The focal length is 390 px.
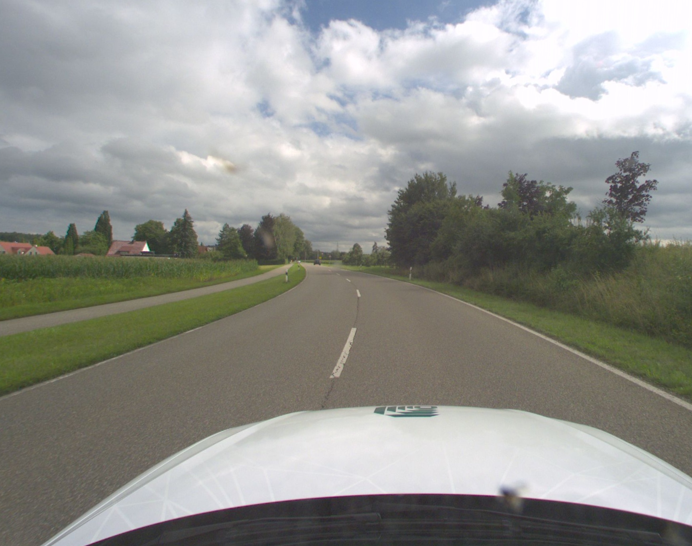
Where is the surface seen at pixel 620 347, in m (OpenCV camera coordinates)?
(4.54, 1.23, 5.84)

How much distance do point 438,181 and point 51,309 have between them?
3702cm

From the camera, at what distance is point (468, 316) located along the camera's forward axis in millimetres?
10133

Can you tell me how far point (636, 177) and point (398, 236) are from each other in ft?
87.9

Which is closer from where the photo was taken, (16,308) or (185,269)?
(16,308)

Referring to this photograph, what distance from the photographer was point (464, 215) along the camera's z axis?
2767cm

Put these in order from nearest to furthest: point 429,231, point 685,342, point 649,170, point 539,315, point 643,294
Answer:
point 685,342 → point 643,294 → point 539,315 → point 649,170 → point 429,231

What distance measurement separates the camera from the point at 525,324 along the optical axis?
8335 millimetres

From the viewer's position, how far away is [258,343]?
788 centimetres

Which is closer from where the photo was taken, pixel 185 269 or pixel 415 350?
pixel 415 350

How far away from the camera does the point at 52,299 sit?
16.3 m

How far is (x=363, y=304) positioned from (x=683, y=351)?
9558 millimetres

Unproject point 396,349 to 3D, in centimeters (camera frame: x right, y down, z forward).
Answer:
(93, 133, 685)

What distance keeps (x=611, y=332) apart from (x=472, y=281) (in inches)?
483

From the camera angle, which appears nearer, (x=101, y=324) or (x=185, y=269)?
(x=101, y=324)

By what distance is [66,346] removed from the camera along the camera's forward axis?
8.38 m

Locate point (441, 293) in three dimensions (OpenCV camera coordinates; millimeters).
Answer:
(4469, 908, 17326)

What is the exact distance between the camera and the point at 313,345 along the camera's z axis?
24.3ft

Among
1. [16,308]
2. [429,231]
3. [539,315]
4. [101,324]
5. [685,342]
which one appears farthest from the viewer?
[429,231]

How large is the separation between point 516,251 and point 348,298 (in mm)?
8343

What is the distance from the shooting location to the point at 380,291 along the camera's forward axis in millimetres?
19569

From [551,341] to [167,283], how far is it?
2392 centimetres

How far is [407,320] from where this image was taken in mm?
9851
